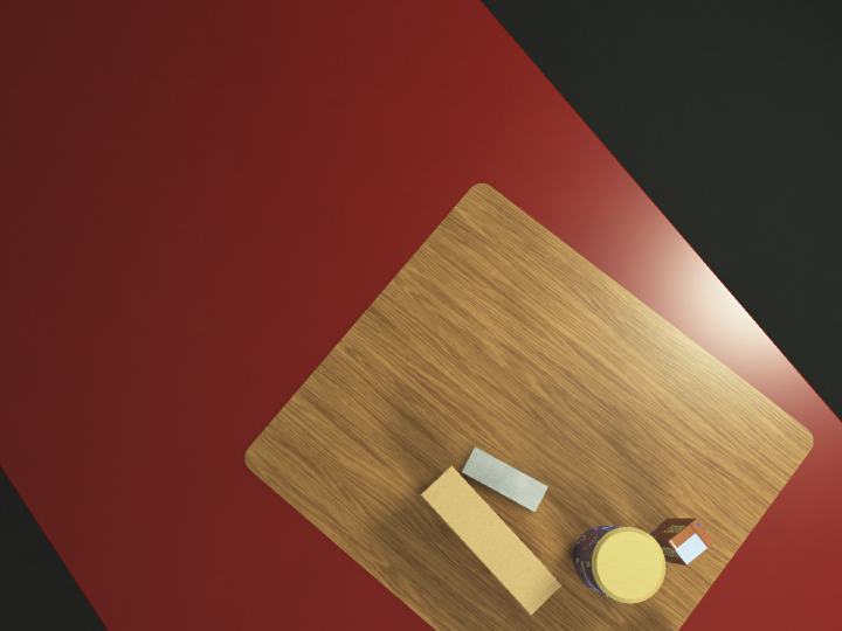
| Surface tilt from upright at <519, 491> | 90° |
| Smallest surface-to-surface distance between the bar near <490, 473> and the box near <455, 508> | 0.6 cm |
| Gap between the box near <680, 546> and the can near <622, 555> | 1.0 cm |
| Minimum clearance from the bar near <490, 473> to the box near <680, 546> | 10.8 cm |
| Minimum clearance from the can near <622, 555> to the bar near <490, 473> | 5.1 cm |
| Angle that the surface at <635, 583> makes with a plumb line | 90° |
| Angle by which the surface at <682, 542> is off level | 0° |
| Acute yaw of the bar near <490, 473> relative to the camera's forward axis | 58° |
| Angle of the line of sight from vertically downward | 12° |
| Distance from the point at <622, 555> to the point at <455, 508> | 16.3 cm |
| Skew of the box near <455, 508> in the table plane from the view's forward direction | 40° |
